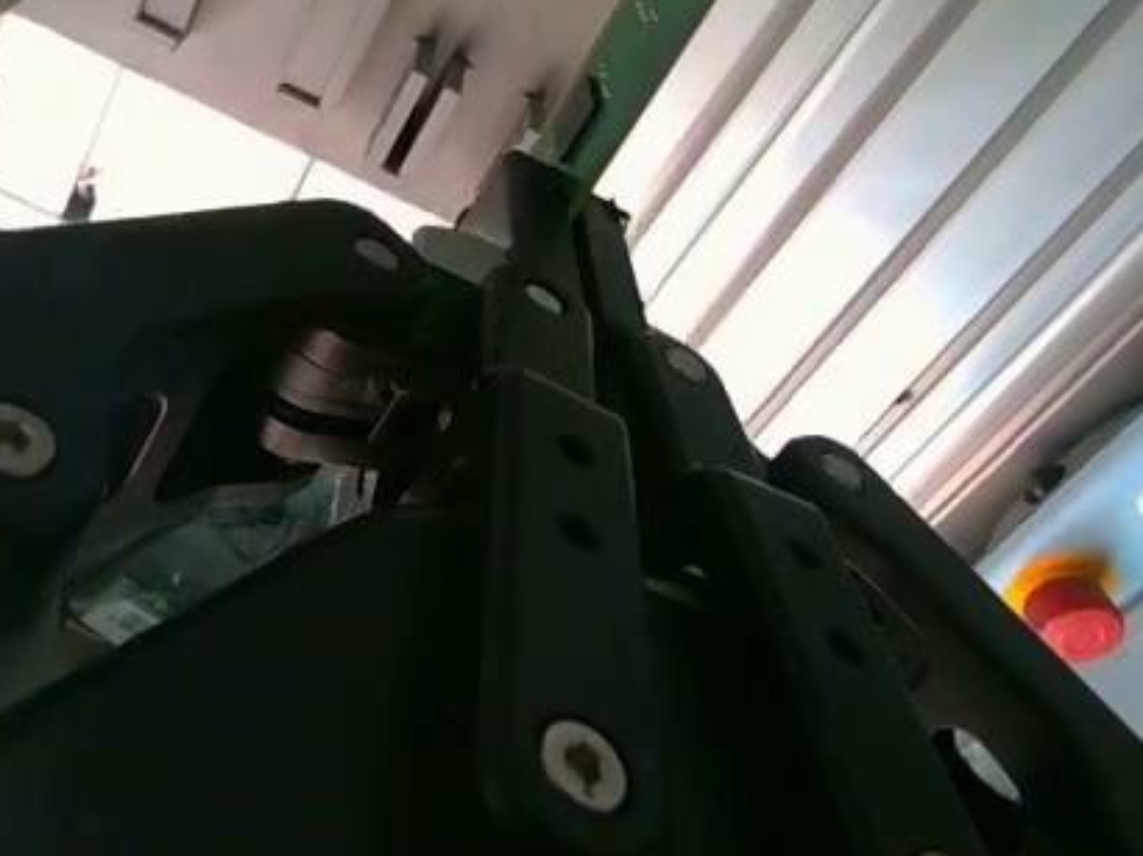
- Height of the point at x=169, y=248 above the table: 9.0 inches.
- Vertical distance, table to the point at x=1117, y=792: 10.1 inches.
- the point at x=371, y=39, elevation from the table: 0.7 inches.
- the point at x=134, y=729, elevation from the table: 10.8 inches.
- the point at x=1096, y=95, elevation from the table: 0.0 inches.
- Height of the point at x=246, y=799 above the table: 10.9 inches.
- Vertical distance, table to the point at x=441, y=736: 10.6 inches.
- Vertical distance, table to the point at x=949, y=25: 0.0 inches.
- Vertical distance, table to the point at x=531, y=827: 11.0 inches.
